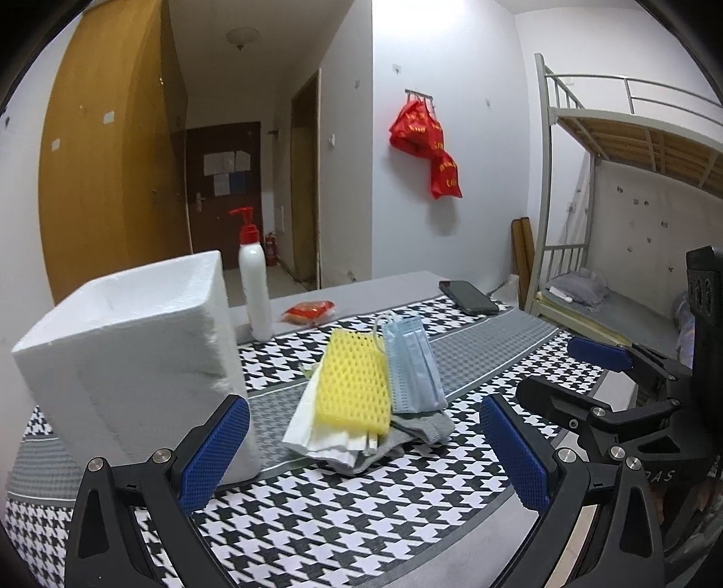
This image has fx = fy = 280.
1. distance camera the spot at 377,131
122.9 cm
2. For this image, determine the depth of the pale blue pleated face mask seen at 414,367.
23.9 cm
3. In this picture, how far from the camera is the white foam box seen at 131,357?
11.8 cm
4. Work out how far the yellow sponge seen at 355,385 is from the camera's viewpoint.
23.9 cm
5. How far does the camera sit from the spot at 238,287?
287.8 cm
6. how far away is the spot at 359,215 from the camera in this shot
153.5 cm
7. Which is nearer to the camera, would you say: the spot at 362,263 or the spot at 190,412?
The spot at 190,412
